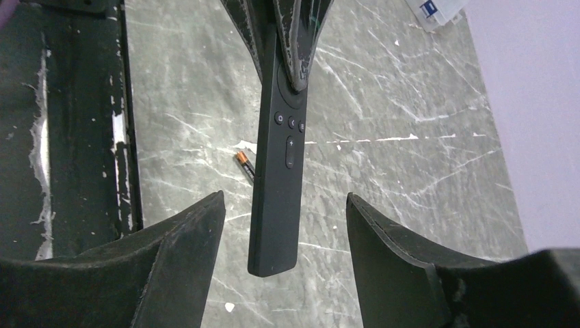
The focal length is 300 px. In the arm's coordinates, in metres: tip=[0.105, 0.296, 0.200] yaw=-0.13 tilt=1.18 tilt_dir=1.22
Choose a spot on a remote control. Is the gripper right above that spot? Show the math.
Remote control: at (272, 256)
Going straight down, the gripper lands at: (268, 204)
Offset right in the image ≈ 0.006 m
Offset up in the image ≈ -0.029 m
Image right, in the arm's axes = (cos(yaw), sin(yaw)) = (cos(-0.13), sin(-0.13)) = (0.992, -0.130)
Image up, in the arm's axes = (-sin(yaw), cos(yaw)) = (0.130, 0.992)
Move = offset right × image right + offset up × image up = 0.006 × (0.992, -0.130) + (-0.029) × (0.130, 0.992) = (0.002, -0.030) m
New position = tip + move = (0.105, 0.296) + (0.002, -0.030) = (0.107, 0.266) m
Length of the move = √(0.002² + (-0.030)²) = 0.030 m
Lined up (within 0.02 m)? 0.030 ≥ 0.02, so no
